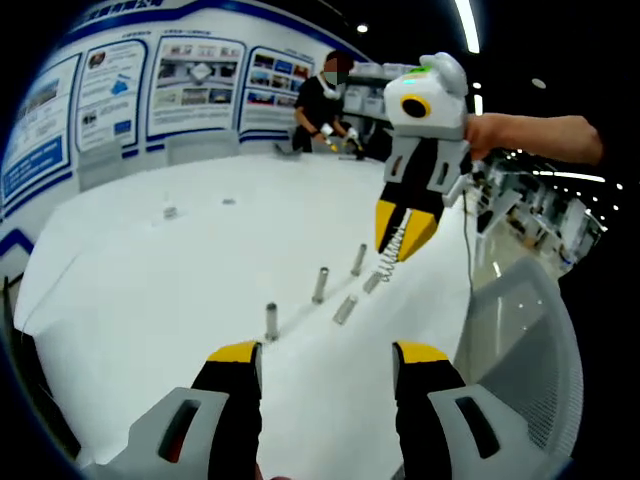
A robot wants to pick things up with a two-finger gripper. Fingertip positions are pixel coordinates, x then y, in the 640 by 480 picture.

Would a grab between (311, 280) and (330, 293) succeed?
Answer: Yes

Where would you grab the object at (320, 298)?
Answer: [[308, 283], [332, 289]]

